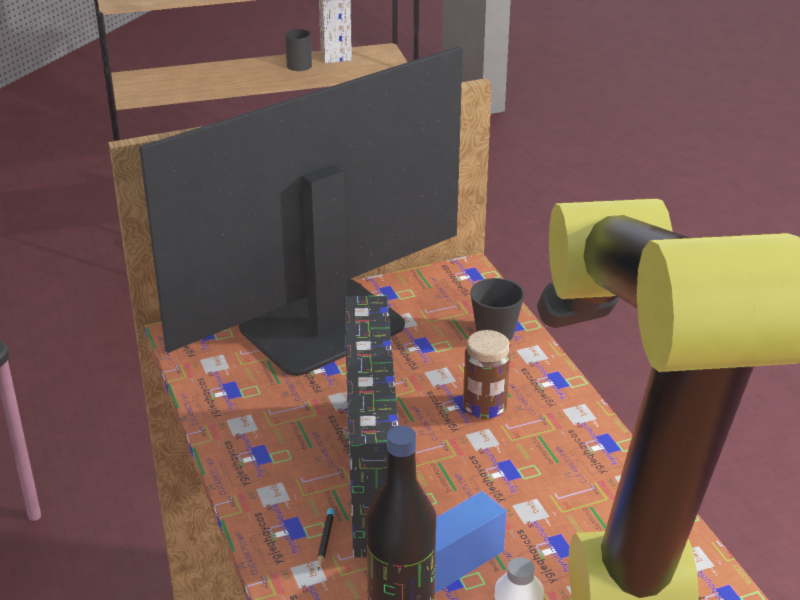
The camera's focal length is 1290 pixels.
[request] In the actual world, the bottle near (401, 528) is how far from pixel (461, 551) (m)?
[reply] 0.21
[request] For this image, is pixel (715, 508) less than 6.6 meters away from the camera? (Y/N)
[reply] Y
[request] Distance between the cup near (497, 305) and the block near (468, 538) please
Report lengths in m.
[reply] 0.53
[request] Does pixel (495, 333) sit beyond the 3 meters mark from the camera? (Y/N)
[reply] N
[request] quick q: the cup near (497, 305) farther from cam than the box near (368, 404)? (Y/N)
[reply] Y
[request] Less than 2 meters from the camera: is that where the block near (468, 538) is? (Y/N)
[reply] Y
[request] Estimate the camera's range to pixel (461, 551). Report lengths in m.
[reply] 1.54
